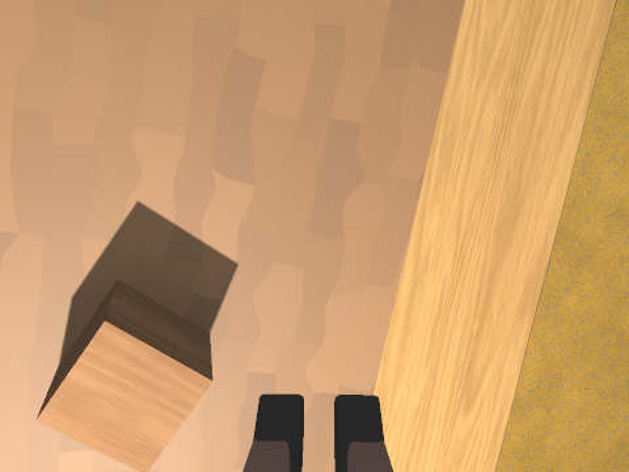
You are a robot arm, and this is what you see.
Query: From the camera, how far is the cube seen at [129, 379] (mm)? Number only.
Result: 337
Query: Is the surface at [277, 205] in excess of 770 millimeters from the lens? Yes or no?
Result: No.
Query: Find the distance between the surface at [402, 210] and the camera. I need it in mm. Number only.
Result: 401
Query: So which is further, the surface at [602, 289] or the surface at [22, 184]?
Result: surface at [602, 289]
Query: Along the viewing direction, how far away is the surface at [324, 105] (mm)? Number only.
Result: 378
Query: What's the depth to the surface at [195, 112] (mm)? Number only.
Result: 368
Query: Between the cube seen at [129, 379] and the surface at [402, 210], what's the distance (mm)? Number only.
Result: 176
Query: What's the camera depth reading for the surface at [387, 49] (mm)? Number only.
Result: 376
